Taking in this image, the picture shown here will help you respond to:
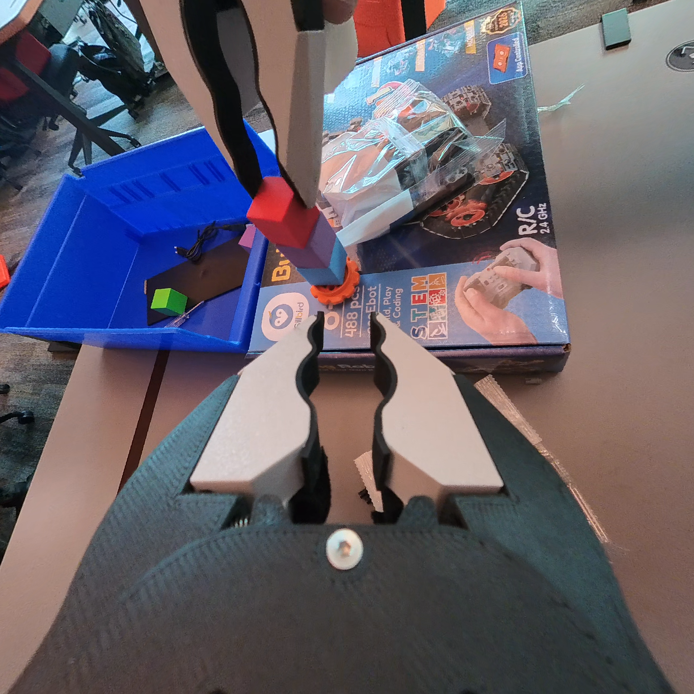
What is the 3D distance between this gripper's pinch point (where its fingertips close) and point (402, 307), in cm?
6.7

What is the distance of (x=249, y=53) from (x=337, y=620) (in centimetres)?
20.7

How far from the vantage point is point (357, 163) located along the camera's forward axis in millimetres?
215

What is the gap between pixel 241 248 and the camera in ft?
1.176

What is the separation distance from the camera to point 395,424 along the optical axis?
3.02 inches

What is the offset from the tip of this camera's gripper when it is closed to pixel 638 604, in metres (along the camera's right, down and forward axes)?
(0.164, 0.160, 0.012)

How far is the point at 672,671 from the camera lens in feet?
0.501

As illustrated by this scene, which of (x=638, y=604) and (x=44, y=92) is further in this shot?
(x=44, y=92)

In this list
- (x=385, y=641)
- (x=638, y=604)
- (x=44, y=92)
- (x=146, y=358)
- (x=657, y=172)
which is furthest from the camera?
(x=44, y=92)

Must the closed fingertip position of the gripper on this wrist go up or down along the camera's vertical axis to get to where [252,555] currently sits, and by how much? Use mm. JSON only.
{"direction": "down", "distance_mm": 50}

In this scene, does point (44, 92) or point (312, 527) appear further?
point (44, 92)

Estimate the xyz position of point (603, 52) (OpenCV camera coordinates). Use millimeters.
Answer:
(242, -278, 274)

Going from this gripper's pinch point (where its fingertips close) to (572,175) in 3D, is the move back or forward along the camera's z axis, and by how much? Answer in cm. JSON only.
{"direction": "forward", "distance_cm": 9.8}

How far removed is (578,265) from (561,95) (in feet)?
0.598

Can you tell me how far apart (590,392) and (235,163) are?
25.8 centimetres

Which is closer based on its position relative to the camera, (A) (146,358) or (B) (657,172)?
(B) (657,172)

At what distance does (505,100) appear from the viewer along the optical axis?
22.6 centimetres

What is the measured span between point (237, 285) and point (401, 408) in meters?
0.311

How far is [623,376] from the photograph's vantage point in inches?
7.74

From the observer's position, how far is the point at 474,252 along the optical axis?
0.651ft

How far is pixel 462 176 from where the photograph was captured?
0.205 m

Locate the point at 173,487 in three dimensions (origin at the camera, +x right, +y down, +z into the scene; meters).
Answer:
(-0.037, 0.030, 0.062)

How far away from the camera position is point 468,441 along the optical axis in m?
0.072

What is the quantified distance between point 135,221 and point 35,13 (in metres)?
1.711

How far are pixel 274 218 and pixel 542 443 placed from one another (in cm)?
22.2

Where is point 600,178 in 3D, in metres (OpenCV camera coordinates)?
(0.210, -0.140, 0.241)

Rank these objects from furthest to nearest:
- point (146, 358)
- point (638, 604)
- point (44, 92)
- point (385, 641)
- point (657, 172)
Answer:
point (44, 92), point (146, 358), point (657, 172), point (638, 604), point (385, 641)
